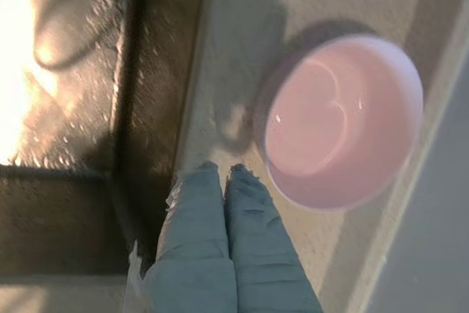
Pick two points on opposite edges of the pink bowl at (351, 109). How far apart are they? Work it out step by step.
True size ≈ 12.5 cm
Opposite edges: (290, 200), (395, 46)
Apparent size = √((395 − 290)² + (200 − 46)²) = 186 px
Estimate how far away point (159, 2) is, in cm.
36.1
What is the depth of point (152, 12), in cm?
38.4
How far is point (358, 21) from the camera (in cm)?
30.1
